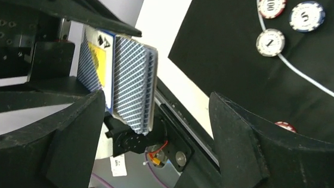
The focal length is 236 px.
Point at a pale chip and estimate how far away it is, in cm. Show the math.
Location: (270, 42)
Edges: (256, 43), (284, 43)
Apparent size = 284 − 256 = 28 px
Physical size ≈ 4.0 cm
Distance = focal length × physical size ÷ apparent size = 236 × 4.0 ÷ 28 = 33.7 cm
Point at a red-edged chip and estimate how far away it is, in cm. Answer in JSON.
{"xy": [273, 3], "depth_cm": 34.6}
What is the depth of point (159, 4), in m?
0.57
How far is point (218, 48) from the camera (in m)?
0.43
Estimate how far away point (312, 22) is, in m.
0.30
